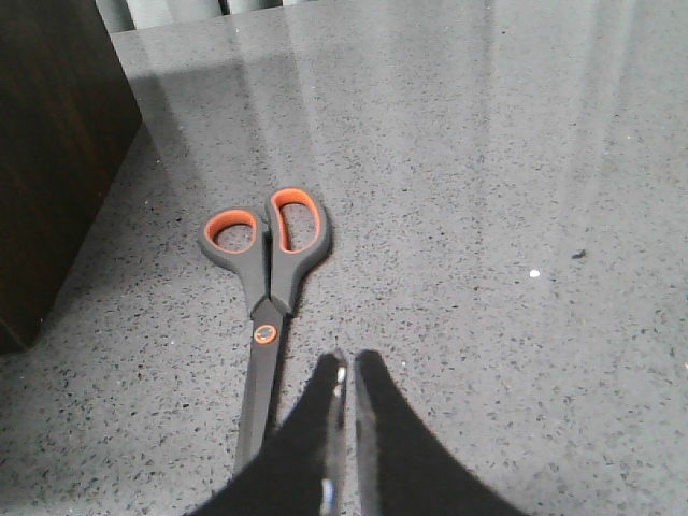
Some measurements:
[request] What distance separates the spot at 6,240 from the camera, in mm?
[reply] 263 mm
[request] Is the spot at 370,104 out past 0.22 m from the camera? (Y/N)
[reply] Y
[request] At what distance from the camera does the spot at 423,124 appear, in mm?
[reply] 401 mm
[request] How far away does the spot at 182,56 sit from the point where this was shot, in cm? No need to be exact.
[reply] 57 cm
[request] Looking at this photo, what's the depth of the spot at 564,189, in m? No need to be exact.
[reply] 0.32 m
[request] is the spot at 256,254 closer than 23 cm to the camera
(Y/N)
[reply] N
